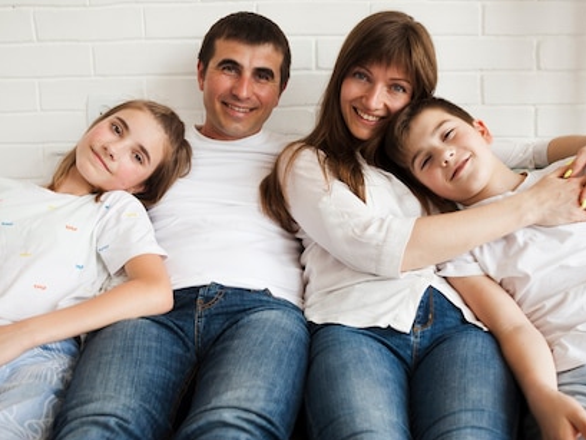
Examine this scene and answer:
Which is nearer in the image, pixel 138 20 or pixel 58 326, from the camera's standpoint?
pixel 58 326

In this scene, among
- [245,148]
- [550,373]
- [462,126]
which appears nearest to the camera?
[550,373]

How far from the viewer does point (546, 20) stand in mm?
1935

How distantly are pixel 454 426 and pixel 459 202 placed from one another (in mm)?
599

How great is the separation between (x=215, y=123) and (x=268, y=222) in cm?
33

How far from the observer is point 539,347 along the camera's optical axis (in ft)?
3.91

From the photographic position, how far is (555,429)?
1021mm

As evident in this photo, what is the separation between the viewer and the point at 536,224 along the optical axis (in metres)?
1.35

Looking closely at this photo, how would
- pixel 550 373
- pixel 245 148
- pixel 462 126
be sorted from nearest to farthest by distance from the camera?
pixel 550 373 → pixel 462 126 → pixel 245 148

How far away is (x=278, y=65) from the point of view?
172cm

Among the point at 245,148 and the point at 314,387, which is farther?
the point at 245,148

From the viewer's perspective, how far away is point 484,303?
4.29 ft

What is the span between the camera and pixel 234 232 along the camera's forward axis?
1520mm

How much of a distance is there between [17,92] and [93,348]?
1.06 meters

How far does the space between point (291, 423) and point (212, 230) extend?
0.55 m

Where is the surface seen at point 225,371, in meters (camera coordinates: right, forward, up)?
(-0.12, 1.16, -0.27)

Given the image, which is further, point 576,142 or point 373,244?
point 576,142

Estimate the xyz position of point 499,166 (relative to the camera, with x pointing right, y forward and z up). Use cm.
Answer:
(46, 148, 12)

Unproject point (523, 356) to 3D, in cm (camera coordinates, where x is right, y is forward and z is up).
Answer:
(41, 118, -24)

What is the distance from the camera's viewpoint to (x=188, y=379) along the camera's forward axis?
1.26 meters

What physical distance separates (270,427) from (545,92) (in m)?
1.39

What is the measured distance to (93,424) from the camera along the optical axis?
40.6 inches

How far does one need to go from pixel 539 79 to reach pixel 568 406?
1201 millimetres
